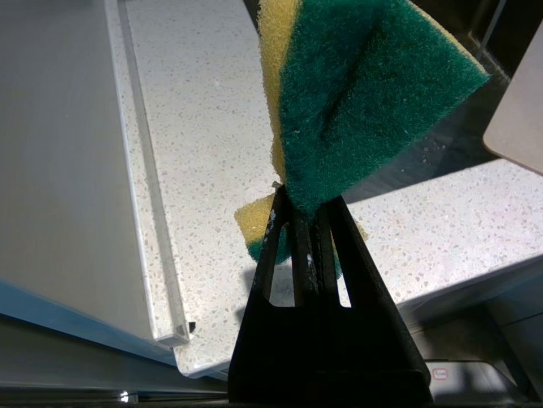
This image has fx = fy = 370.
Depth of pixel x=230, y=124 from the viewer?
~16.0in

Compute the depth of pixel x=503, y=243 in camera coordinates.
~12.9in

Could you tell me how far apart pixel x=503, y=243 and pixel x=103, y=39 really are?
~17.6in

